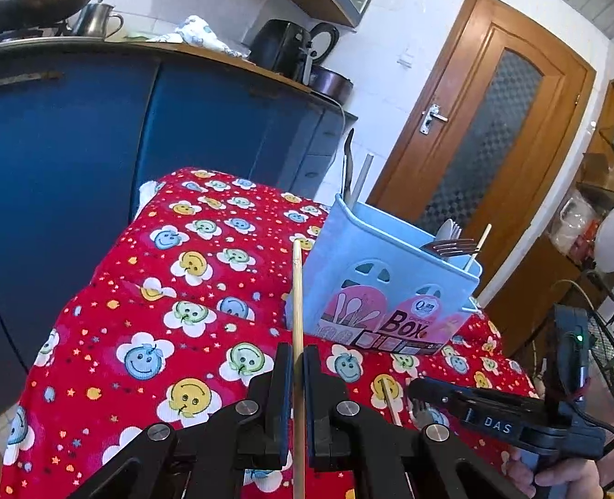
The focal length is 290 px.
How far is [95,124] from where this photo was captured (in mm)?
367

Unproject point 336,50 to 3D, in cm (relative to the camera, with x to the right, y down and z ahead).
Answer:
(17.7, -117.5, 136.9)

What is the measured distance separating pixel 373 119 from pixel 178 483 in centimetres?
164.7

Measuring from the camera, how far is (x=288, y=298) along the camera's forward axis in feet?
0.92

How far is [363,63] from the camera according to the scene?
1348 mm

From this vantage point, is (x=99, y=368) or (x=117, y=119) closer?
(x=99, y=368)

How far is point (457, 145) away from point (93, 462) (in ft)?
5.31

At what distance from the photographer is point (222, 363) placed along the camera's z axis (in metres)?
0.18

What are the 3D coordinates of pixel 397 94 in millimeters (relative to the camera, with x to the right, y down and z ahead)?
(491, -854, 1339)

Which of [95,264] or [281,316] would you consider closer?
[281,316]

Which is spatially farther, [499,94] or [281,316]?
[499,94]

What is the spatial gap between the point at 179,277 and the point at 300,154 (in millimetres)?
1070

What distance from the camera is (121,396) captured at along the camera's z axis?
0.417 feet

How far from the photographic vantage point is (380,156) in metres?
1.49

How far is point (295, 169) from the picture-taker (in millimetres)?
1260

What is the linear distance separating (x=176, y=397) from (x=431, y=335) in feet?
0.79

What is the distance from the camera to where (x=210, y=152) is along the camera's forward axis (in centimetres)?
71.2

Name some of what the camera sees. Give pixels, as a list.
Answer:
- chopstick [298,294]
